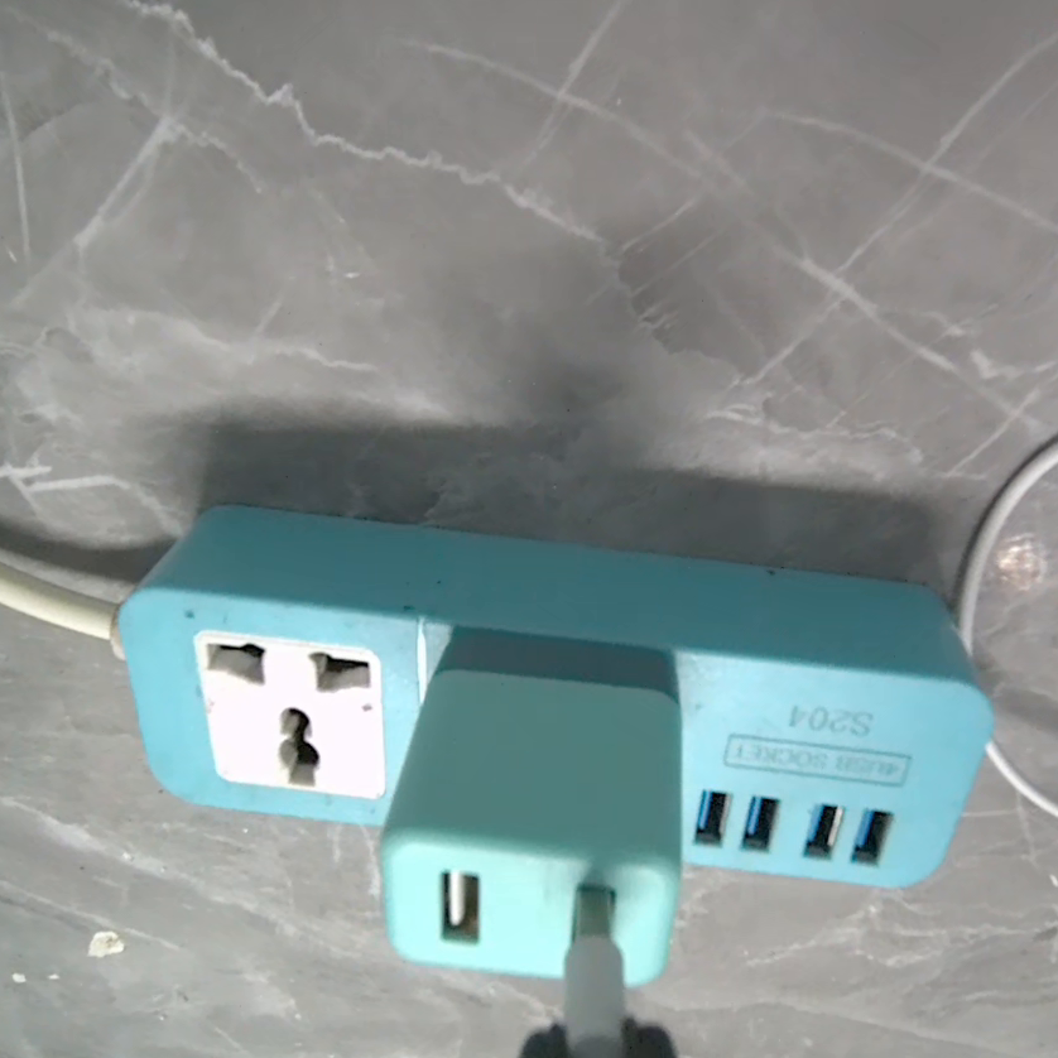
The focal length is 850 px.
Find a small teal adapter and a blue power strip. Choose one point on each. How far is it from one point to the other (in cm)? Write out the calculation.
Small teal adapter: at (575, 715), depth ≈ 13.3 cm
Blue power strip: at (835, 710), depth ≈ 14.9 cm
Gap in the image plane ≈ 4.5 cm
Depth gap = 14.9 − 13.3 = 1.6 cm
Straight-line distance = √(gap in the image plane² + depth gap²) = √(4.5² + 1.6²) = 4.8 cm
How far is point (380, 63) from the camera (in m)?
0.135
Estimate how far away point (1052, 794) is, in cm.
19.5
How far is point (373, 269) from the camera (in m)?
0.150
